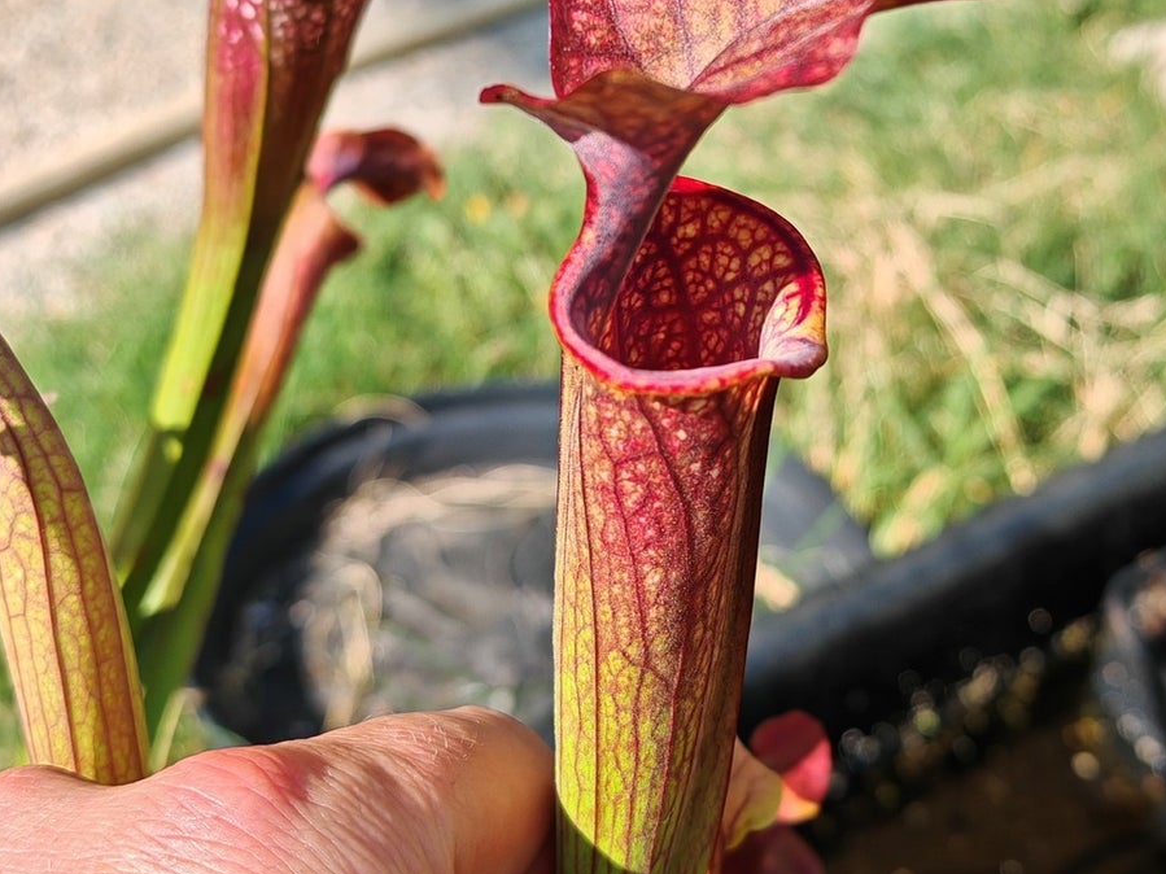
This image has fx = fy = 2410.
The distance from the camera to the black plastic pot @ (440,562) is 1.017 metres.
